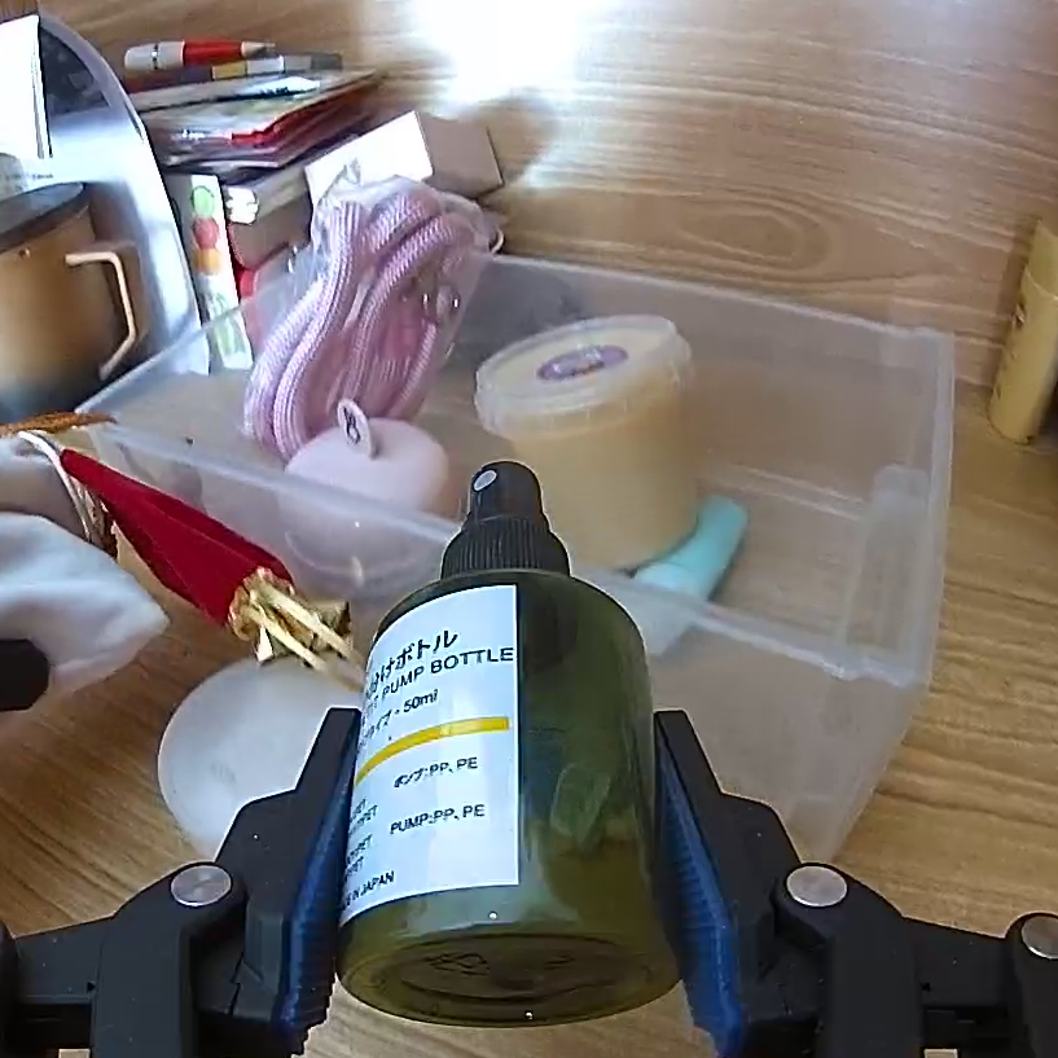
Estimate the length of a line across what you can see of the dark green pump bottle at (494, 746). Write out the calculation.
Actual size ~ 3.6 cm
Endpoints: (358, 759), (653, 731)
Size in pixels = sqrt((653 - 358)**2 + (759 - 731)**2) = 296 px
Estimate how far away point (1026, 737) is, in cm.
20.5
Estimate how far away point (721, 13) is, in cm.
30.5
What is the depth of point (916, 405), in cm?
25.6
